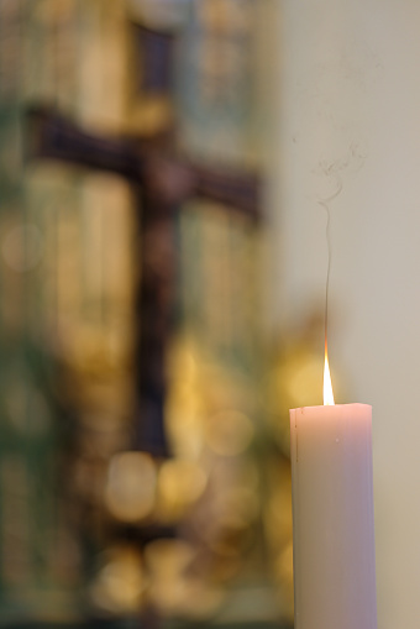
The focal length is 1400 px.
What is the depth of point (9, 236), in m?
2.209
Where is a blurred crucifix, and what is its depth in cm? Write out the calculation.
Position in the image: (151, 211)
Edge pixels: (140, 30), (166, 452)
Apparent size = sqrt((166 - 140)^2 + (452 - 30)^2) = 423 px
Physical size ≈ 68.1 cm
Depth = focal length * physical size / apparent size = 1400 * 68.1 / 423 = 225.4 cm
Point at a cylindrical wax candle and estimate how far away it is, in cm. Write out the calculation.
Position in the image: (332, 518)
Edge pixels: (330, 407), (335, 627)
Apparent size = sqrt((335 - 330)^2 + (627 - 407)^2) = 220 px
Physical size ≈ 14.3 cm
Depth = focal length * physical size / apparent size = 1400 * 14.3 / 220 = 91.0 cm
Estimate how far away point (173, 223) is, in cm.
225.1
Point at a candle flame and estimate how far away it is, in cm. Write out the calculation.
Position in the image: (327, 381)
Edge pixels: (325, 339), (329, 405)
Apparent size = sqrt((329 - 325)^2 + (405 - 339)^2) = 66 px
Physical size ≈ 4.7 cm
Depth = focal length * physical size / apparent size = 1400 * 4.7 / 66 = 99.7 cm
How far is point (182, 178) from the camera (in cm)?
226.0
